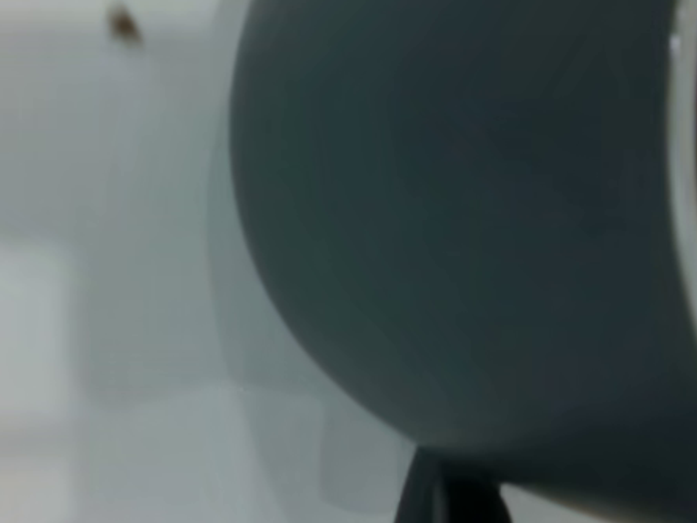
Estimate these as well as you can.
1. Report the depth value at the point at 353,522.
approximately 17.3 centimetres
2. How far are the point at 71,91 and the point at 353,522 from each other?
approximately 9.0 centimetres
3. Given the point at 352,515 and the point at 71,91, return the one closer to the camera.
the point at 71,91
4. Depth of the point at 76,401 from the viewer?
approximately 15.2 centimetres
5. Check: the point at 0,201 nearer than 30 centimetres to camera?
yes
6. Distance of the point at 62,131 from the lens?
approximately 14.7 centimetres
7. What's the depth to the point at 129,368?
approximately 15.4 centimetres
